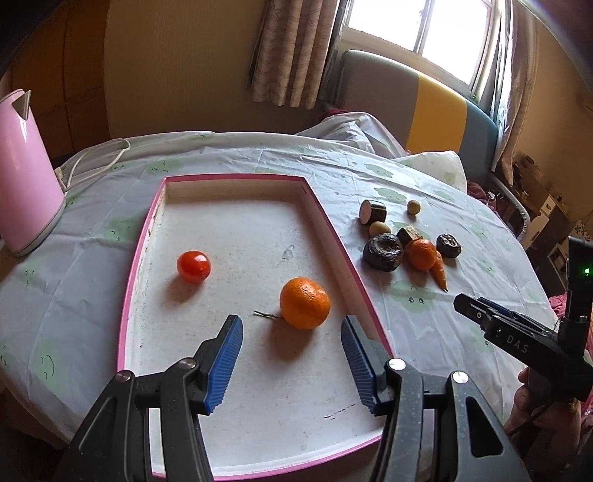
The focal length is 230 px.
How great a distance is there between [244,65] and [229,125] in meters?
0.368

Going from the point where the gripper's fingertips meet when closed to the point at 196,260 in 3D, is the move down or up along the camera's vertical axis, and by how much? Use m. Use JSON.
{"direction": "up", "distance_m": 0.033}

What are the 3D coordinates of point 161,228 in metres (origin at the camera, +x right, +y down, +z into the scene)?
(-0.145, -0.034, 0.223)

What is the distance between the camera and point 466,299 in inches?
6.49

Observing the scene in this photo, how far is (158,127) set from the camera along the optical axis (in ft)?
3.529

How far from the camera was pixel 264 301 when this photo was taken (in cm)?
19.2

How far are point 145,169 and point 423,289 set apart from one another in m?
0.446

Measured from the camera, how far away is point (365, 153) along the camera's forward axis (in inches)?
18.82

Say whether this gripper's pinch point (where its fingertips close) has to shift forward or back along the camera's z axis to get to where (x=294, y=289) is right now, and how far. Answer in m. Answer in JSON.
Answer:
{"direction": "forward", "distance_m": 0.037}

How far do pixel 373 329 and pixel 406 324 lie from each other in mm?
61

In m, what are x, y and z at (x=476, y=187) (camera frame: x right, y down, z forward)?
(1.096, -0.421, 0.975)

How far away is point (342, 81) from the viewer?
0.815 meters

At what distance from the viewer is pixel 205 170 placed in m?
0.320

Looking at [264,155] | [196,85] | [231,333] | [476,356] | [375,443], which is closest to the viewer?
[231,333]

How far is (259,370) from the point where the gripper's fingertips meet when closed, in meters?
0.056

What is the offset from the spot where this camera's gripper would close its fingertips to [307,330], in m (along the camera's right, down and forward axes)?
(0.013, 0.024, 0.050)

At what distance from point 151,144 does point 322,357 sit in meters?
0.464

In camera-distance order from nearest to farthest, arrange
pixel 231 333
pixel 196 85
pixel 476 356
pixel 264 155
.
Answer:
pixel 231 333 → pixel 476 356 → pixel 264 155 → pixel 196 85

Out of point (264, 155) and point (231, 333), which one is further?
point (264, 155)

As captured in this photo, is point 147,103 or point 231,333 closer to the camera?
point 231,333

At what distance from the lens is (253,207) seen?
27.5 centimetres

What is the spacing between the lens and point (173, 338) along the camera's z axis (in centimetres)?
15.1

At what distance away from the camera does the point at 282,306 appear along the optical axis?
0.167 meters

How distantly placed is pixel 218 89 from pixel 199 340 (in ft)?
4.262

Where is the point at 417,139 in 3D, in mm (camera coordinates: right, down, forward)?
(649, -616, 932)

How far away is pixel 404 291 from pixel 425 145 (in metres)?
1.124

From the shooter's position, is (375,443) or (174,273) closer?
(375,443)
